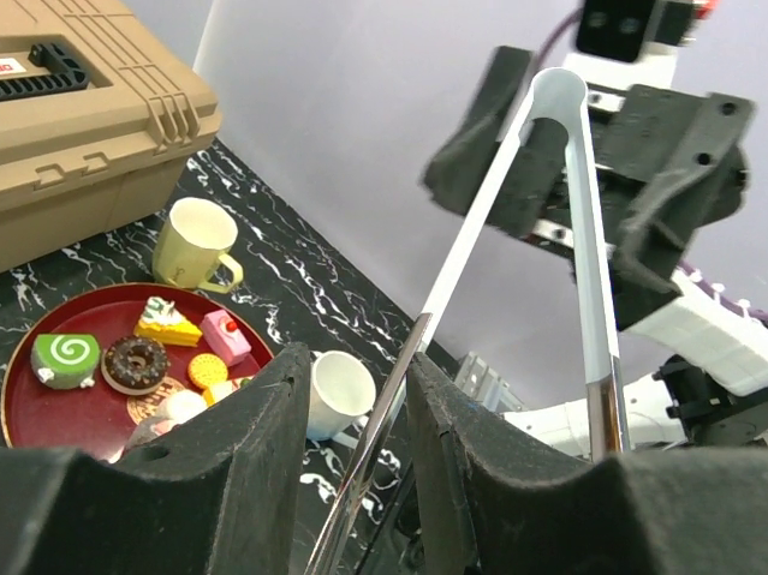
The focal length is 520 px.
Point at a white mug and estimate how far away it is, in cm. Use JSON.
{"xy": [343, 391], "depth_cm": 64.4}
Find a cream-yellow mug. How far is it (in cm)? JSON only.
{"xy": [198, 232], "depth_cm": 64.1}
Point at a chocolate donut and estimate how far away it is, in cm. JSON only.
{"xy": [135, 359], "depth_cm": 56.8}
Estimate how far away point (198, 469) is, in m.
0.060
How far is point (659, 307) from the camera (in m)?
0.388
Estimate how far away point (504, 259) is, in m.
0.831
